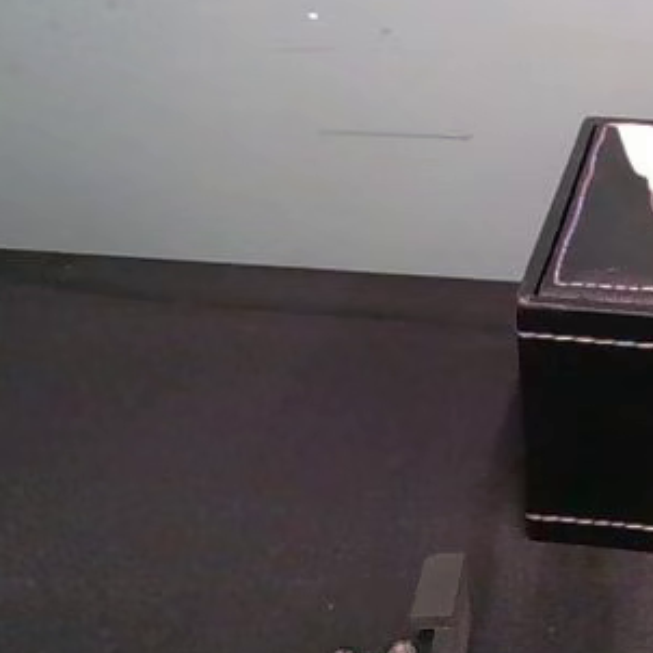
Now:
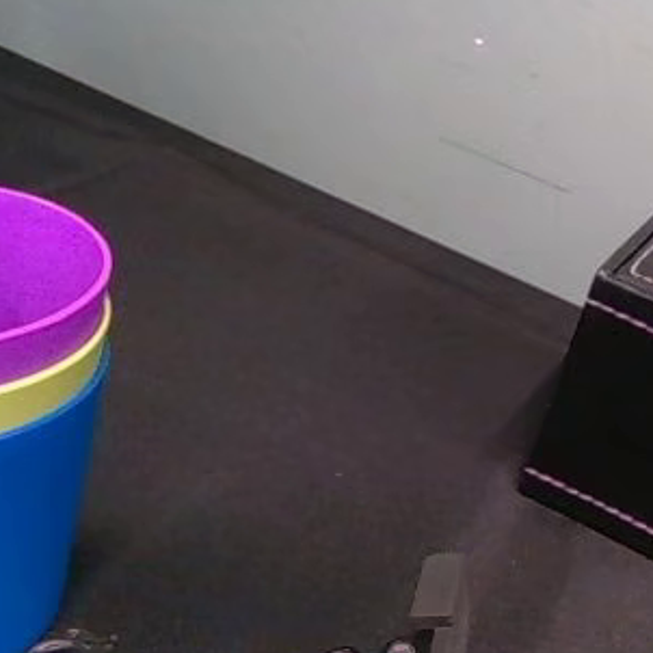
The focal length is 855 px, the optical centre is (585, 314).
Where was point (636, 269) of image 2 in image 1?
[560, 274]
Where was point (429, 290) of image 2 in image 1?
[357, 334]
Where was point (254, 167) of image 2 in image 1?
[122, 266]
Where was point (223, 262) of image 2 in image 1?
[125, 399]
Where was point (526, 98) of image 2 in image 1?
[387, 57]
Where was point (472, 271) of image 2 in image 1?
[396, 289]
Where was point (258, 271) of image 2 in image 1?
[166, 392]
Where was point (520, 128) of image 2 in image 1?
[393, 91]
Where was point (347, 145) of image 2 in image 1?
[226, 174]
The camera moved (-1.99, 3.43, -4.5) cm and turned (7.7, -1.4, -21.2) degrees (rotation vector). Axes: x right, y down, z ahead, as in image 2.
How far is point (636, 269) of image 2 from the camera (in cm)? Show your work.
Same point in image 1: (560, 274)
Lens distortion: small
With the camera's turn undone = (560, 274) rotated by (-7.7, 1.4, 21.2) degrees = (576, 384)
Shift in y = 384 - 269 = 115 px
Pixels from centre = 384 - 314 = 70 px
Depth = (focal length * move down - pixels from centre * move ahead) / shift = (855 * 3.43 - 70 * (-4.5)) / 115 = (2932.65 - (-315)) / 115 = 3247.65 / 115 = 28.2 cm
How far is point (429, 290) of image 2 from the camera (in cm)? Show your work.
Same point in image 1: (357, 334)
Lens distortion: small
With the camera's turn undone = (357, 334) rotated by (-7.7, 1.4, 21.2) degrees = (365, 366)
Shift in y = 366 - 290 = 76 px
Pixels from centre = 366 - 314 = 52 px
Depth = (focal length * move down - pixels from centre * move ahead) / shift = (855 * 3.43 - 52 * (-4.5)) / 76 = (2932.65 - (-234)) / 76 = 3166.65 / 76 = 41.7 cm
